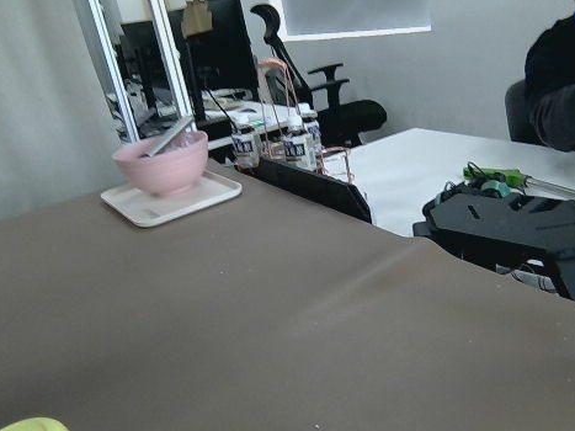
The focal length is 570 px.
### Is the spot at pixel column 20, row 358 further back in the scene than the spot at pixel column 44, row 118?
no

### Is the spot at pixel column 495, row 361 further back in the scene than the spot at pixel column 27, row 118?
no

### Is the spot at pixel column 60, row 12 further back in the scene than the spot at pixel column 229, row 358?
yes

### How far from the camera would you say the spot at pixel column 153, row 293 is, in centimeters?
79.0

